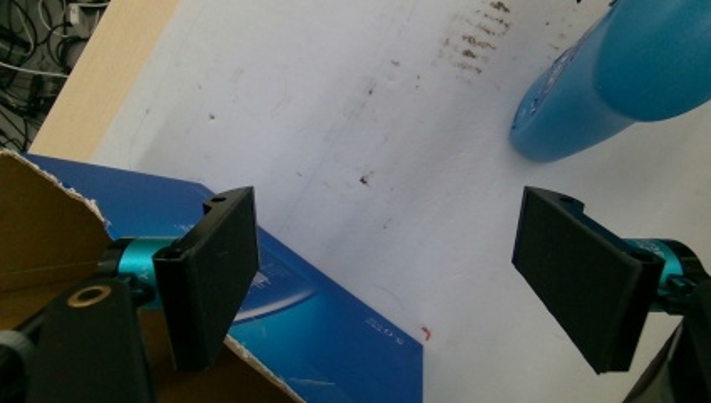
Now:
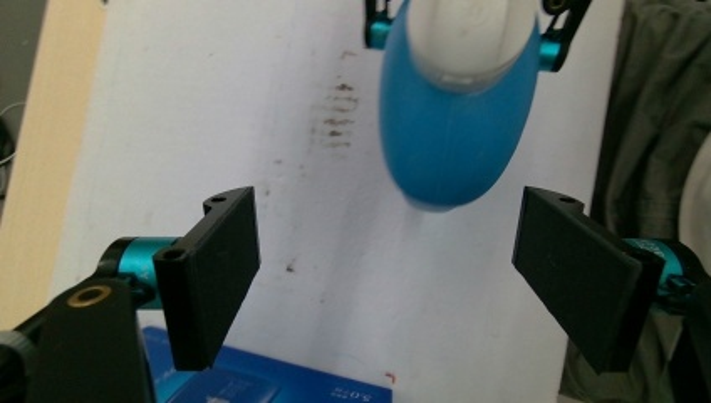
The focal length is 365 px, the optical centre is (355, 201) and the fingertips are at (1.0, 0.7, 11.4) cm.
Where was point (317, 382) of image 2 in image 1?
[353, 305]
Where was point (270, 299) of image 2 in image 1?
[332, 205]
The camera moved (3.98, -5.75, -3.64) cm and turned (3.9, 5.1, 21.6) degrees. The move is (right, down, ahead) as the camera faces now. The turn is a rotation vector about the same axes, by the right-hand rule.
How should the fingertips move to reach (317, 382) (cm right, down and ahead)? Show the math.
Same point in image 1: (353, 305)
Lens distortion: small
Corrected for the turn = (353, 305) rotated by (-3.9, -5.1, -21.6) degrees = (365, 331)
Disparity in y = 331 - 382 = -51 px
Pixels from centre = 331 - 201 = 130 px
Depth = (focal length * move down - pixels from centre * move ahead) / disparity = (365 * (-5.75) - 130 * (-3.64)) / (-51) = (-2098.75 - (-473.2)) / (-51) = -1625.55 / (-51) = 31.9 cm
Right of the camera = (x - centre x) * depth / focal length = (317 - 355) * 31.9 / 365 = -3.3 cm
Down from the camera = (y - centre y) * depth / focal length = (382 - 201) * 31.9 / 365 = 15.8 cm
Offset = (right, down, depth) - fingertips = (-3.3, 15.8, 31.9) - (1.0, 0.7, 11.4) = (-4.3, 15.1, 20.5) cm
Between the fingers? no
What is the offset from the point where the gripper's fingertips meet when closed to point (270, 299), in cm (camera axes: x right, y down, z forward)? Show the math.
Same point in image 1: (332, 205)
Lens distortion: small
Corrected for the turn = (332, 205) rotated by (-3.9, -5.1, -21.6) degrees = (308, 244)
Disparity in y = 244 - 299 = -55 px
Pixels from centre = 244 - 201 = 43 px
Depth = (focal length * move down - pixels from centre * move ahead) / disparity = (365 * (-5.75) - 43 * (-3.64)) / (-55) = (-2098.75 - (-156.52)) / (-55) = -1942.23 / (-55) = 35.3 cm
Right of the camera = (x - centre x) * depth / focal length = (270 - 355) * 35.3 / 365 = -8.2 cm
Down from the camera = (y - centre y) * depth / focal length = (299 - 201) * 35.3 / 365 = 9.5 cm
Offset = (right, down, depth) - fingertips = (-8.2, 9.5, 35.3) - (1.0, 0.7, 11.4) = (-9.2, 8.8, 23.9) cm
Between the fingers? no
